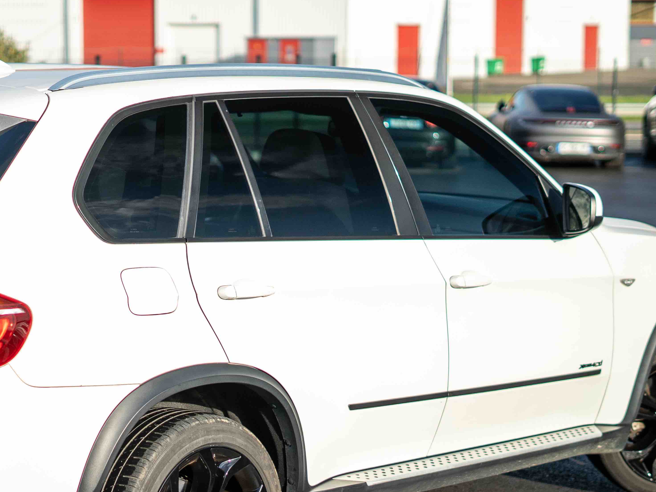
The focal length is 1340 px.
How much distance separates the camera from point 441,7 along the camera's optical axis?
65738mm

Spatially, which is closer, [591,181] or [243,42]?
[591,181]

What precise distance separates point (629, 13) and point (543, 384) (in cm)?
7787

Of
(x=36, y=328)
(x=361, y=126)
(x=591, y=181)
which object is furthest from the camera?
(x=591, y=181)

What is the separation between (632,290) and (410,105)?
4.05ft

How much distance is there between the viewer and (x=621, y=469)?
230 inches

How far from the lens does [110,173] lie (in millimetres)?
3910

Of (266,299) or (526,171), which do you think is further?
(526,171)

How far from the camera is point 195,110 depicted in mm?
4272

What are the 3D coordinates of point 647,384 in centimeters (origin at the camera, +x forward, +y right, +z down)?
(572, 132, 58)

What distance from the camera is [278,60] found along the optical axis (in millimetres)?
59679

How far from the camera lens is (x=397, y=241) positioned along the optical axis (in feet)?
15.2

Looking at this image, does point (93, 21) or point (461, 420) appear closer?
point (461, 420)

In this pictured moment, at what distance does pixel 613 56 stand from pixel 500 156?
7447cm

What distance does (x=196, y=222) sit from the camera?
408cm

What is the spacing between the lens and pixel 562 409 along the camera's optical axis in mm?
5239

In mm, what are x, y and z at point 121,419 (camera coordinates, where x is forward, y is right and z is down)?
(3717, -579, 487)

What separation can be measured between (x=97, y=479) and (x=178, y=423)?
35 centimetres

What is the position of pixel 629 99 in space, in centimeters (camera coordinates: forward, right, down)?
(5073, 1096, -533)

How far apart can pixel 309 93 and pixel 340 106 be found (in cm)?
18

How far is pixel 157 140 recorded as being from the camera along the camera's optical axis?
415 cm

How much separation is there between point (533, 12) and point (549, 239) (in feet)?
223

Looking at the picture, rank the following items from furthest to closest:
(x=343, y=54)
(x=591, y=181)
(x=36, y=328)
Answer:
1. (x=343, y=54)
2. (x=591, y=181)
3. (x=36, y=328)
